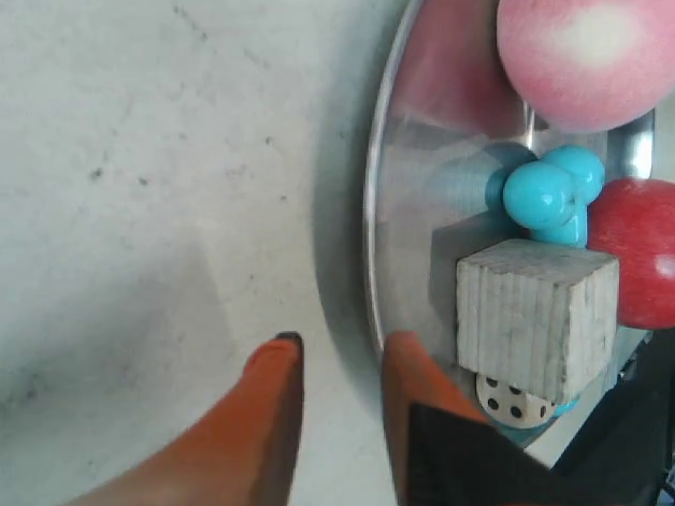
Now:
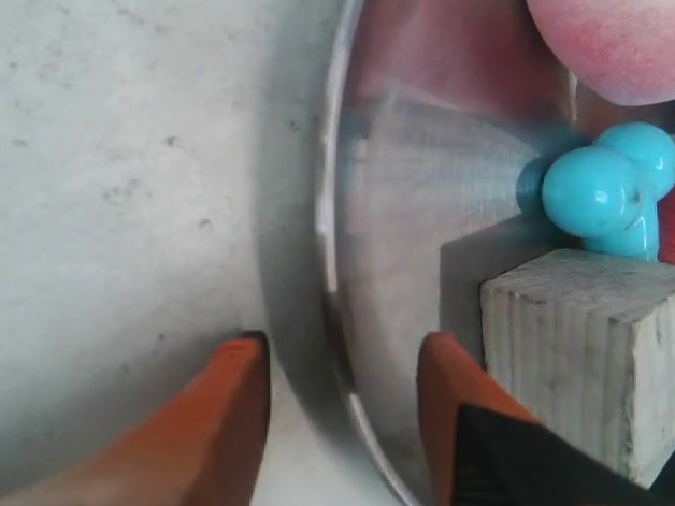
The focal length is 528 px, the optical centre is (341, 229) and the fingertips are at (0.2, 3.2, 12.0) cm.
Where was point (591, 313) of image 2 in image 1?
[540, 280]
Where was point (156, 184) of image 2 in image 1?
[257, 169]
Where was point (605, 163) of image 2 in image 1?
[550, 174]
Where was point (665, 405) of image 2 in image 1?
[589, 352]
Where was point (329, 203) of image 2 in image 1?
[372, 189]
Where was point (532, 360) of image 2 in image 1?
[494, 317]
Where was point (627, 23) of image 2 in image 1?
[570, 79]
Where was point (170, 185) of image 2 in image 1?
[265, 170]
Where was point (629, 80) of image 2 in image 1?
[570, 116]
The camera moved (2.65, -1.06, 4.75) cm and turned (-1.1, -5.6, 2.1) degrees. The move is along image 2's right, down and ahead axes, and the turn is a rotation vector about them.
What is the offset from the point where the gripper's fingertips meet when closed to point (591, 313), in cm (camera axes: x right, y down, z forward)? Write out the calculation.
In image 1: (540, 280)
Lens distortion: small
Corrected for the turn = (540, 280) rotated by (1.1, 5.6, -2.1) degrees = (603, 263)
Shift in y = 263 − 313 = -50 px
Pixels from centre = 263 − 229 = 34 px
Depth = (focal length × move down − pixels from centre × move ahead) / shift = (528 × (-1.06) − 34 × 4.75) / (-50) = (-559.68 − 161.5) / (-50) = -721.18 / (-50) = 14.4 cm
Right of the camera = (x − centre x) × depth / focal length = (591 − 341) × 14.4 / 528 = 6.8 cm
Down from the camera = (y − centre y) × depth / focal length = (313 − 229) × 14.4 / 528 = 2.3 cm
Offset = (right, down, depth) − fingertips = (6.8, 2.3, 14.4) − (0.2, 3.2, 12.0) = (6.6, -0.9, 2.4) cm
Between the fingers? no
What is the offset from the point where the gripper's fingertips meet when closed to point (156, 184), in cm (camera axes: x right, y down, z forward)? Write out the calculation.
In image 1: (257, 169)
Lens distortion: small
Corrected for the turn = (257, 169) rotated by (1.1, 5.6, -2.1) degrees = (307, 162)
Shift in x = 307 − 156 = 151 px
Pixels from centre = 307 − 341 = -34 px
Depth = (focal length × move right − pixels from centre × move ahead) / shift = (528 × 2.65 − (-34) × 4.75) / 151 = (1399.2 − (-161.5)) / 151 = 1560.7 / 151 = 10.3 cm
Right of the camera = (x − centre x) × depth / focal length = (156 − 341) × 10.3 / 528 = -3.6 cm
Down from the camera = (y − centre y) × depth / focal length = (184 − 229) × 10.3 / 528 = -0.9 cm
Offset = (right, down, depth) − fingertips = (-3.6, -0.9, 10.3) − (0.2, 3.2, 12.0) = (-3.8, -4.1, -1.7) cm
Between the fingers? no
